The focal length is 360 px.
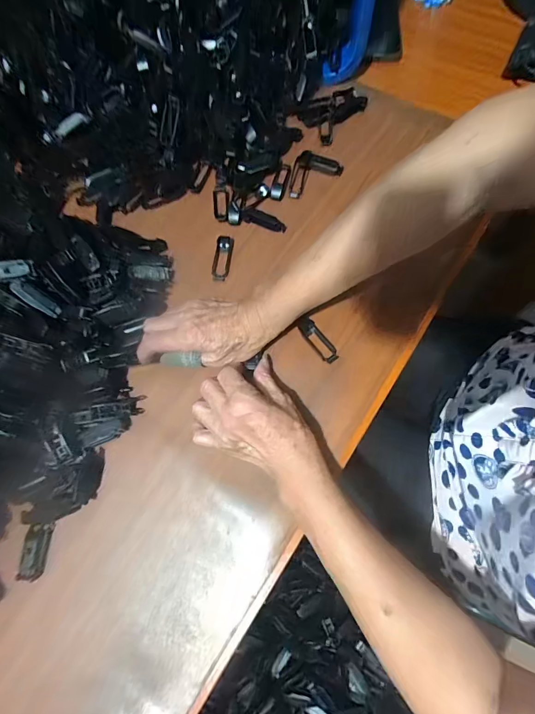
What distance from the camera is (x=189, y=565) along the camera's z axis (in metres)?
0.34

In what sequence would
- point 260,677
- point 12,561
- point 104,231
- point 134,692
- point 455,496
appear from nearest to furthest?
point 134,692
point 12,561
point 455,496
point 104,231
point 260,677

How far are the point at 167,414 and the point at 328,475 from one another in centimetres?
18.4

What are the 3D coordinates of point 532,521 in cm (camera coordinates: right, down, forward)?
(18.7, 11.6, 25.7)

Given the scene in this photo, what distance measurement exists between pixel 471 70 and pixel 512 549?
2.090 ft

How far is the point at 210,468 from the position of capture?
1.222ft

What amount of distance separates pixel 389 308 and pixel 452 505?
0.23m

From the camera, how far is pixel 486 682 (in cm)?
24.3

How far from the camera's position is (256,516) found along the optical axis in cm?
35.0

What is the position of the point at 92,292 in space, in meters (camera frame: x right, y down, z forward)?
(-0.191, -0.071, 0.398)

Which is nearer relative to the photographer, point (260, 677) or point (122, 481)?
point (122, 481)

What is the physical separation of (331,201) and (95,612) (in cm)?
51.3

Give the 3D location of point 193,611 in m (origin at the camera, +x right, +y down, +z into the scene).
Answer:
(-0.066, 0.228, 0.328)

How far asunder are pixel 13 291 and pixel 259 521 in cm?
33.0

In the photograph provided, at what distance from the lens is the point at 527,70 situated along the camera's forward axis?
508 mm

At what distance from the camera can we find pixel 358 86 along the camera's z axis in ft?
1.70

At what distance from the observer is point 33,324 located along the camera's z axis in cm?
35.7

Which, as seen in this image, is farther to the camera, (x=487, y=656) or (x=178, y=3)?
(x=178, y=3)

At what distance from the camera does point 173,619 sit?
0.33m

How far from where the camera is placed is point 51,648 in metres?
0.33

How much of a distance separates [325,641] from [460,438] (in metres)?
0.54

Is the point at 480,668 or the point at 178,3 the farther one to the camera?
the point at 178,3

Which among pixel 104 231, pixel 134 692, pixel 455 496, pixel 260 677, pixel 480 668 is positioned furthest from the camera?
pixel 260 677
